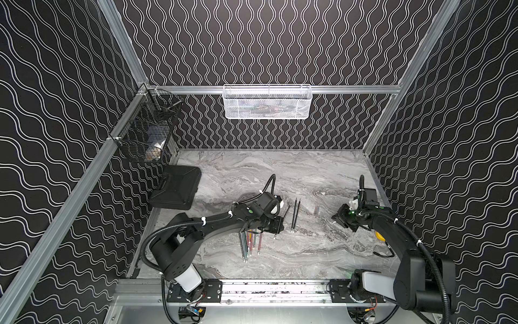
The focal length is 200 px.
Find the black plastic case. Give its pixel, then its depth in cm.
(179, 183), 100.5 cm
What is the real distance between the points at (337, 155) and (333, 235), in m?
0.508
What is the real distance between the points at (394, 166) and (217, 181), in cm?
91.6
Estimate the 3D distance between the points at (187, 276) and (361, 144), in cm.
117.1
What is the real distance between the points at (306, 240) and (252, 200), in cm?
35.7
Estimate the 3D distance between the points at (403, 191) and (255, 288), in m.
0.792
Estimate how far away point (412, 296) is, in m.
0.417
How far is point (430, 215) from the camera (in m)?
0.782
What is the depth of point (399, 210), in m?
0.979
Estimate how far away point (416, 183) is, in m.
0.860
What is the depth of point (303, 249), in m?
0.862
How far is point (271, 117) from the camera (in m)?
0.931
